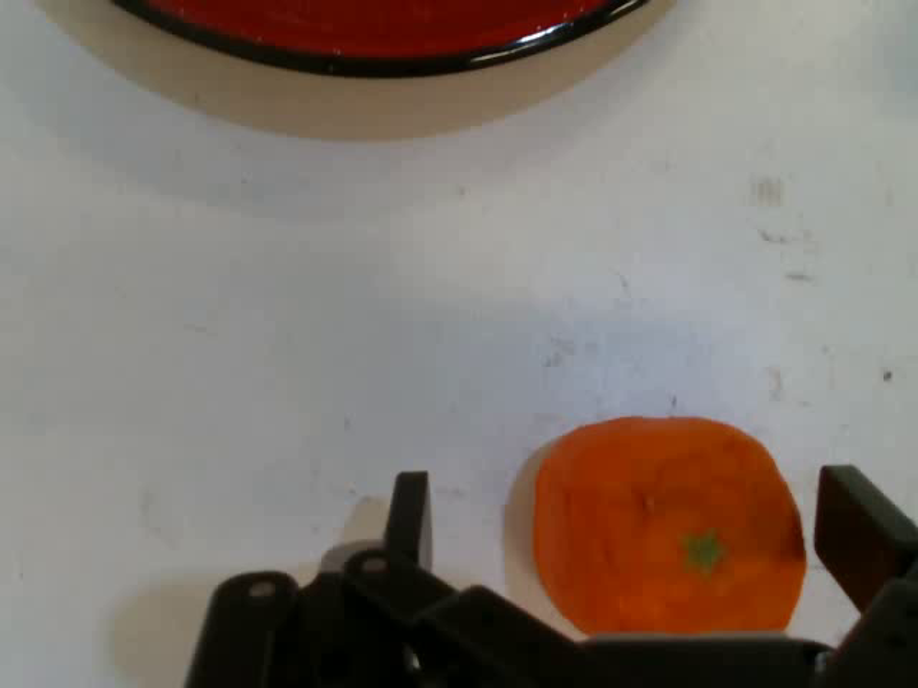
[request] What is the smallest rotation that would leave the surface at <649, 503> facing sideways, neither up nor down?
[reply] 88 deg
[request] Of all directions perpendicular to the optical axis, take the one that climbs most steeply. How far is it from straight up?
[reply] 80 deg
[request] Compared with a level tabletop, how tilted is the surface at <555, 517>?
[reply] 75 deg
